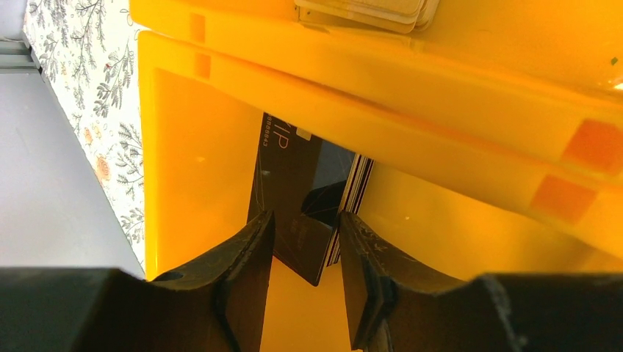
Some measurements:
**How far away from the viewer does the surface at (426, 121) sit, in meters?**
The depth is 0.061 m.

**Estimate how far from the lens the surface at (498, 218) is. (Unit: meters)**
That's 0.124 m.

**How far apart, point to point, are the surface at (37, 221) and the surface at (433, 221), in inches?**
Approximately 18.1 in.

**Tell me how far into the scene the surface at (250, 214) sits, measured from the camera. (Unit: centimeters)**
Around 16.4 cm.

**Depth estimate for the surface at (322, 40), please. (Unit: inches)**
It's 2.6 in away.

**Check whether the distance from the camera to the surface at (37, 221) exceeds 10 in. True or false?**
true

